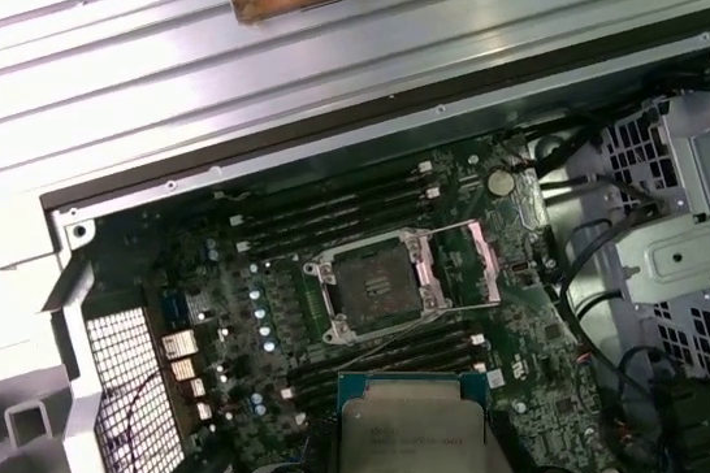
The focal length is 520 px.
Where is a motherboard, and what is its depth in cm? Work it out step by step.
Position in the image: (405, 264)
Edge pixels: (169, 368), (553, 306)
Size in the image = sqrt((553 - 169)^2 + (368 - 306)^2) = 389 px
Actual size: about 29.1 cm
Distance = focal length * actual size / size in the image = 520 * 29.1 / 389 = 38.9 cm
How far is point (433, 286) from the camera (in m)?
0.392
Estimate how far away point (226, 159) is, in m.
0.252
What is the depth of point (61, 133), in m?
0.422
